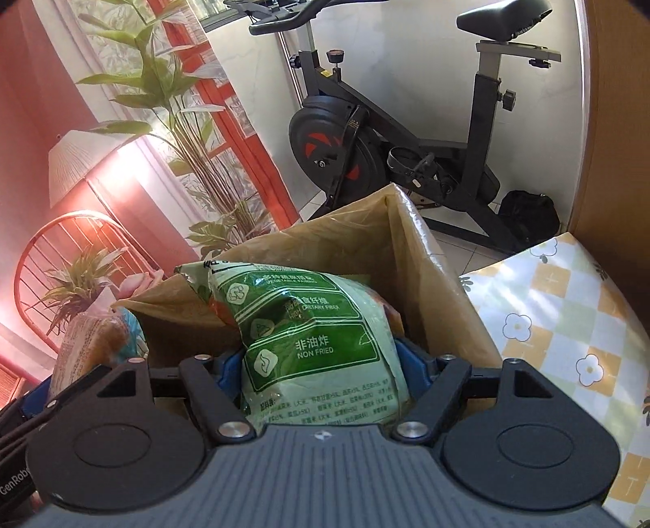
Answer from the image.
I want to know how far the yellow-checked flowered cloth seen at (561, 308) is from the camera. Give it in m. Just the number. 0.302
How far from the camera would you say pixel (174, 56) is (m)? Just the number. 0.587
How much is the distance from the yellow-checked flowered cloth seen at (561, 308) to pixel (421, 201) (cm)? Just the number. 92.8
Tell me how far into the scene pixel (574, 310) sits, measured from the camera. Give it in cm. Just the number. 29.1
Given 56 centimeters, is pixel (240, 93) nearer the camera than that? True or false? False
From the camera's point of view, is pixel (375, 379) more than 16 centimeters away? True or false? False
